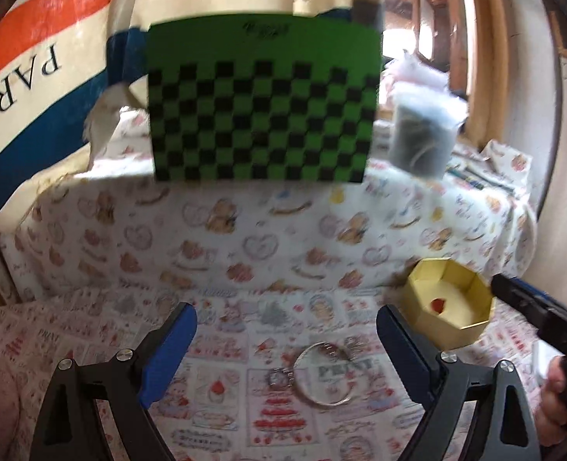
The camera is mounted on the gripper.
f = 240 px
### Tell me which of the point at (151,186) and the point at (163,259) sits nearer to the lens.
The point at (151,186)

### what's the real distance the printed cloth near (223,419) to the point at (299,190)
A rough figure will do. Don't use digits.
Twenty centimetres

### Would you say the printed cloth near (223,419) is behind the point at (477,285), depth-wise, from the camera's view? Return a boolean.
False

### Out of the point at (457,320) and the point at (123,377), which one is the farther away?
The point at (457,320)

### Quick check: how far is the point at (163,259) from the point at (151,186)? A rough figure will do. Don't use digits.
Eight centimetres

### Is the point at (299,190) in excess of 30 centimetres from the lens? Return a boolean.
False

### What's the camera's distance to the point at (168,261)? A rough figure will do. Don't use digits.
Twenty-four centimetres

